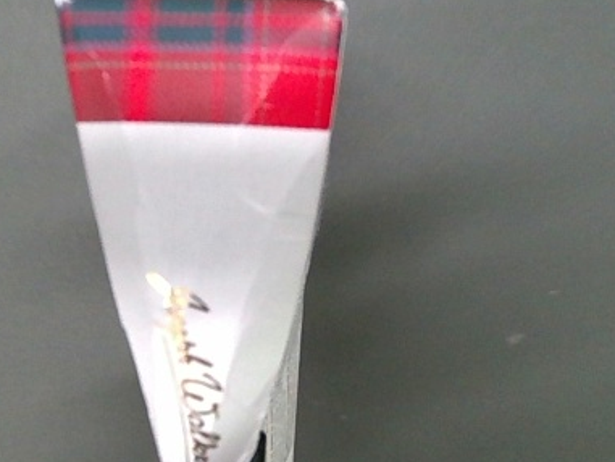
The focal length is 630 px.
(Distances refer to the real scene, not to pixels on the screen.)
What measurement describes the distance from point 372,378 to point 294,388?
0.034m

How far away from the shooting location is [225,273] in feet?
0.362

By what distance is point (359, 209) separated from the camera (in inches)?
9.91

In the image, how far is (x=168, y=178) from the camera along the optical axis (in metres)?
0.108

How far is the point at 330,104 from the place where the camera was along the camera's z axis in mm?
110

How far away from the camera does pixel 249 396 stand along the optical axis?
0.115 meters

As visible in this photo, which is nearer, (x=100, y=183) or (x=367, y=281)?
(x=100, y=183)

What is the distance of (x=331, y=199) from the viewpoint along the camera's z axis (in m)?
0.249

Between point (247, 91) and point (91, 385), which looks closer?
point (247, 91)

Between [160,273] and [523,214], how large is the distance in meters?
0.189

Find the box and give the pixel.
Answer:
(210,218)

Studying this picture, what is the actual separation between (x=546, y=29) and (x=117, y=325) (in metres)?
0.202

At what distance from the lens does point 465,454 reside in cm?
29.1

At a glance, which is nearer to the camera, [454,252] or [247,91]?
[247,91]

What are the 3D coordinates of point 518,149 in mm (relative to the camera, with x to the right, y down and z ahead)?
(83, -32, 252)

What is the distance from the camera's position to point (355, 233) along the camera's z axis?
254mm

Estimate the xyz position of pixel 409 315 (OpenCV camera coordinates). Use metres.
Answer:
(0.043, 0.036, 0.268)

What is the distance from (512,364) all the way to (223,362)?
202 millimetres
